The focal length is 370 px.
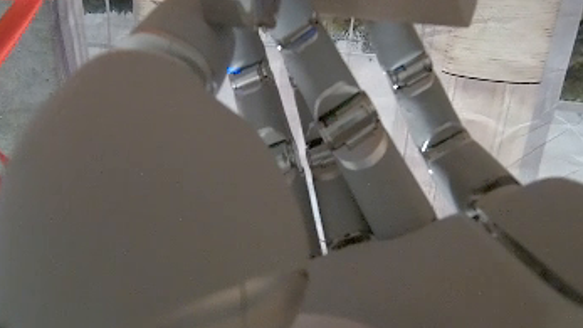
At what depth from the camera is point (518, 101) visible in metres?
0.475

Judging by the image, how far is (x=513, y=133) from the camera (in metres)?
0.486

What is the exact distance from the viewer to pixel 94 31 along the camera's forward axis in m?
0.813

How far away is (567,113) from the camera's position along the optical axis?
17.96 inches

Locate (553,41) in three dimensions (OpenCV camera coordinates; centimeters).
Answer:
(30.7, -13.3, 44.5)

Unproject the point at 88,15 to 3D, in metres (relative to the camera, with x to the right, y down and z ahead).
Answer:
(-0.450, -0.301, 0.810)

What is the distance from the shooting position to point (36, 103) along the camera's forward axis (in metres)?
0.937

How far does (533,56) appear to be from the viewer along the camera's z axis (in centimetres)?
45.8

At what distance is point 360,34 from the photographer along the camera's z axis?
54.4 cm

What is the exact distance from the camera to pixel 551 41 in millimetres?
446

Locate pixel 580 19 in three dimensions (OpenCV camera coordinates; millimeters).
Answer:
(327, -151, 430)

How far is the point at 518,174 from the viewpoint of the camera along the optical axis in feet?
1.622
